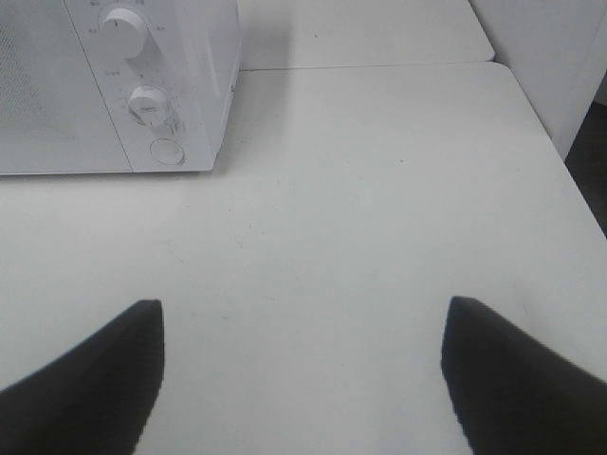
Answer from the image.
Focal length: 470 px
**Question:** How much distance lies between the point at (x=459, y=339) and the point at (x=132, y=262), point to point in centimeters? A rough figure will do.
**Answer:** Around 42 centimeters, point to point.

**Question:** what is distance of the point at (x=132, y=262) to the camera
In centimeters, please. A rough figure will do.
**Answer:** Its depth is about 48 centimeters.

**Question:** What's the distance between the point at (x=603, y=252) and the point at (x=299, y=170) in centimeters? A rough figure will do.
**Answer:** Just about 32 centimeters.

